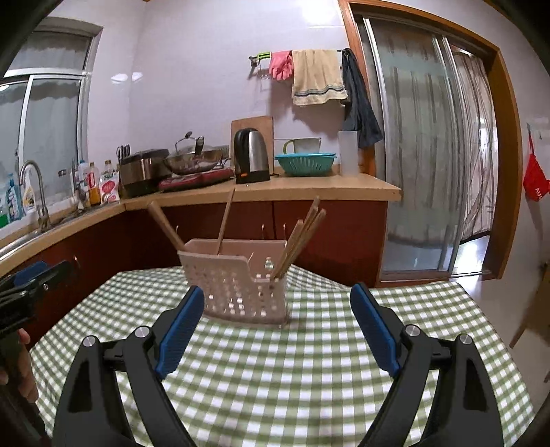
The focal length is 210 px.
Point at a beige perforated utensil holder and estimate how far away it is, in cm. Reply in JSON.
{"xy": [235, 284], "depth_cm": 32.8}
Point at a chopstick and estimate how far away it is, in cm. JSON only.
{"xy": [153, 208], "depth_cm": 29.3}
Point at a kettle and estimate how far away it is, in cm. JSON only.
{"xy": [249, 145], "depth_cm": 77.7}
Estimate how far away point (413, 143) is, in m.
1.182
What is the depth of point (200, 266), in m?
0.329
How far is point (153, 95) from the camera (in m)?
1.153
